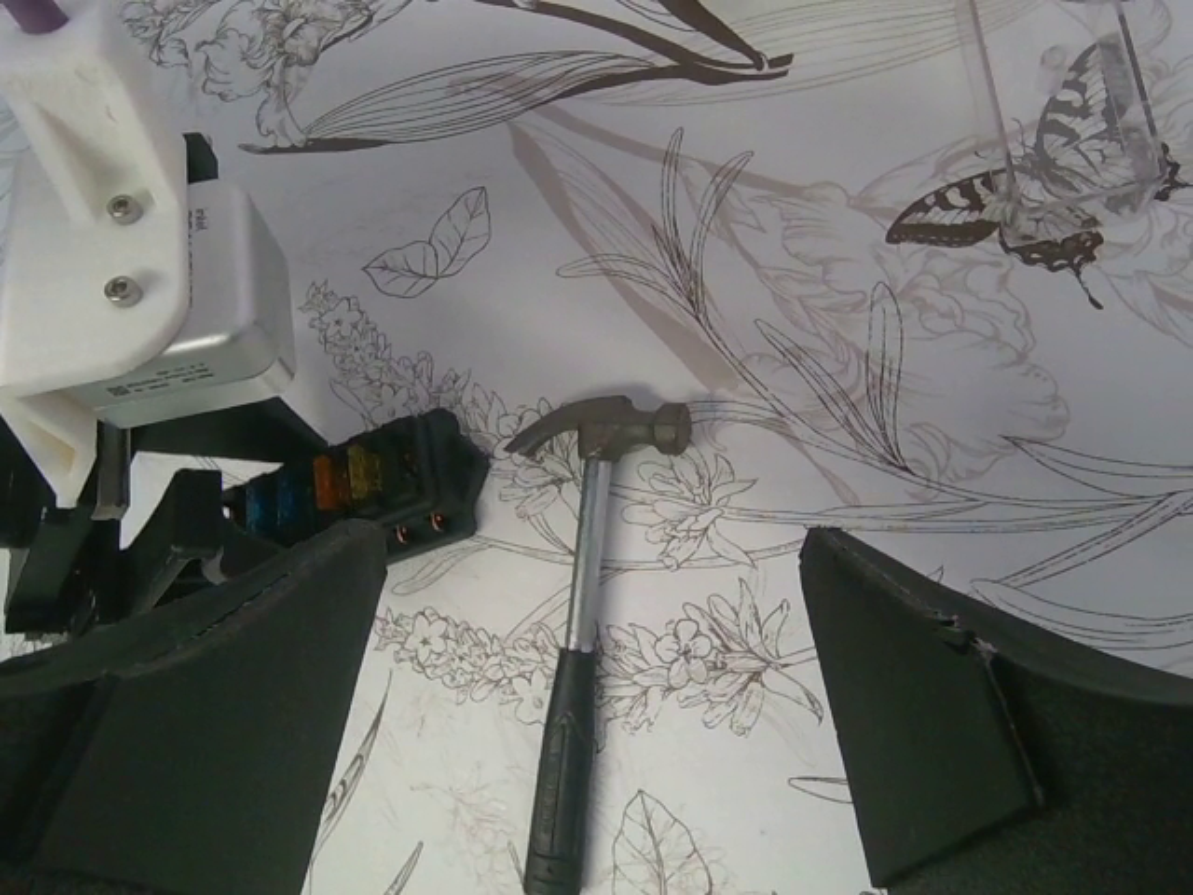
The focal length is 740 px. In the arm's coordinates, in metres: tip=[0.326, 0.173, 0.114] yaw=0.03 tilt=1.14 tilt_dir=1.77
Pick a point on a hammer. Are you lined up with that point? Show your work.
Hammer: pixel (610, 427)
Going straight down, the gripper lands at: (698, 573)
Gap right in the picture ≈ -0.025 m
Gap up in the picture ≈ 0.049 m
Picture right, in the arm's axes = (cos(yaw), sin(yaw)) = (cos(0.03), sin(0.03)) = (1.000, 0.030)
Picture up, in the arm's axes = (-sin(yaw), cos(yaw)) = (-0.030, 1.000)
Move = gap right · picture right + gap up · picture up = -0.025 · (1.000, 0.030) + 0.049 · (-0.030, 1.000) = (-0.026, 0.048) m
New position = tip + move = (0.326, 0.173) + (-0.026, 0.048) = (0.300, 0.221) m
Length of the move = √((-0.026)² + 0.048²) = 0.055 m
Lined up (within 0.02 m)? 0.055 ≥ 0.02, so no
